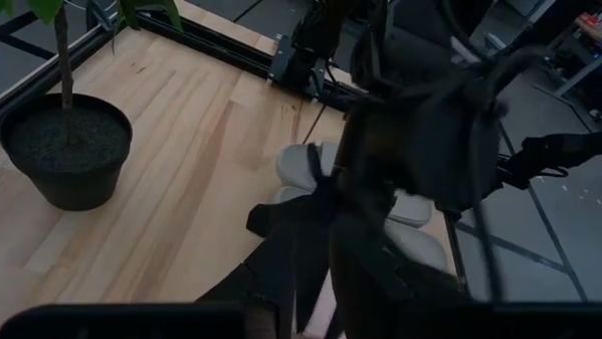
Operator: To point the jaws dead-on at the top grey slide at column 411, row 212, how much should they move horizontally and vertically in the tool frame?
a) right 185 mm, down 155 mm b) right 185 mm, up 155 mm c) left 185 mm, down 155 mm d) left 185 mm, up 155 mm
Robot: a) right 185 mm, down 155 mm
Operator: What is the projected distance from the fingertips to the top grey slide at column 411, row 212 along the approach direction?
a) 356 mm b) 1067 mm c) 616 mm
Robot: a) 356 mm
